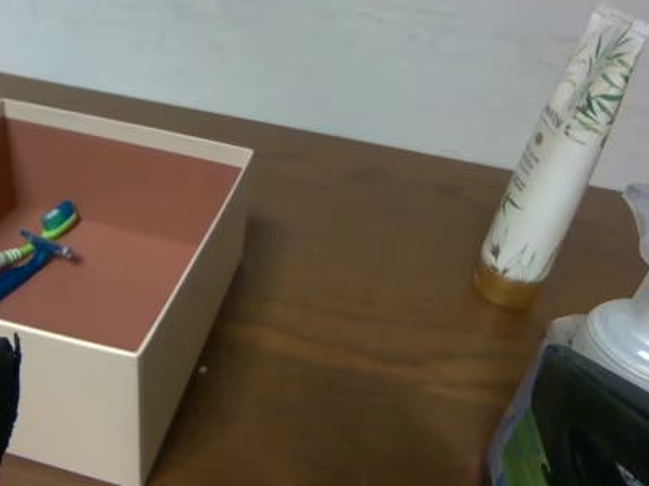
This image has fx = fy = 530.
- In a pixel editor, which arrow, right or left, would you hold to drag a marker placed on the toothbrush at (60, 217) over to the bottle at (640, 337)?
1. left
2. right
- 2
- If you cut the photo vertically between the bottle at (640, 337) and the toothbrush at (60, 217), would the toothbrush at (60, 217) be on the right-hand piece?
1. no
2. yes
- 1
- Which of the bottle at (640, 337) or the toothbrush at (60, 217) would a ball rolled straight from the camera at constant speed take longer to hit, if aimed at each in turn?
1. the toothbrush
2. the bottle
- 1
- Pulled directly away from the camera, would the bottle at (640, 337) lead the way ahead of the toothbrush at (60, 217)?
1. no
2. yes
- 1
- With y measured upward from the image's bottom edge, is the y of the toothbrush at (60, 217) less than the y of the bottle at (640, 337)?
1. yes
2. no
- 2
